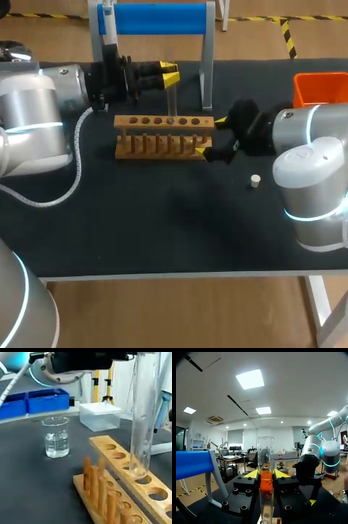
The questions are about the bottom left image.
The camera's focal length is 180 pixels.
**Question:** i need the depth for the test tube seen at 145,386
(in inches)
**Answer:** 5.9

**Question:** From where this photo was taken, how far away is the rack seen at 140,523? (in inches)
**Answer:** 8.4

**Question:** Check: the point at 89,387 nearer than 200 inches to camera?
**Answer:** yes

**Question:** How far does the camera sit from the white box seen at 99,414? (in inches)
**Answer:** 21.9

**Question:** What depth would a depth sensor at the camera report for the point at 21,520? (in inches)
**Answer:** 9.7

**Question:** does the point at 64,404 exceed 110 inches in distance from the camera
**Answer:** no

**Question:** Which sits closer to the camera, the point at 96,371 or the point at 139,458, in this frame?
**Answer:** point at 139,458

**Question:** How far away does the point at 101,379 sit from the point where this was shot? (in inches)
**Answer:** 93.7

